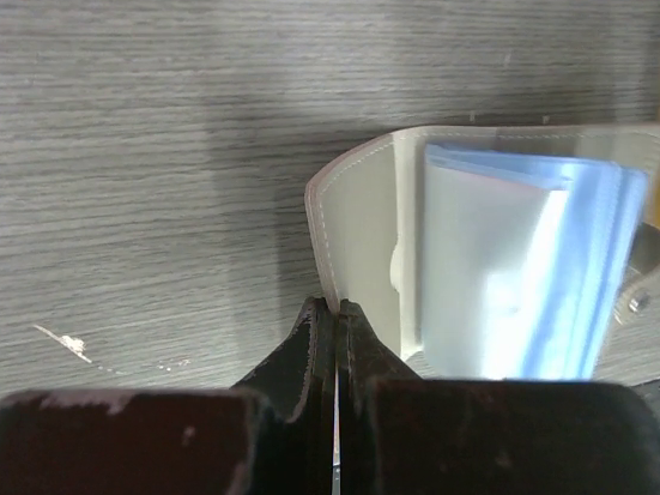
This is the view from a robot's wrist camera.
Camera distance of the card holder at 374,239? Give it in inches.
The card holder at 374,239 sits about 6.9in away.
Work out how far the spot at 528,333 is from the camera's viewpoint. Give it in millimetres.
Estimated at 166mm.
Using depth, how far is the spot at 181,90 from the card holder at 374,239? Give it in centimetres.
Straight line: 8.2cm.
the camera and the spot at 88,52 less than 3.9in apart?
No.
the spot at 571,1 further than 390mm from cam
No.
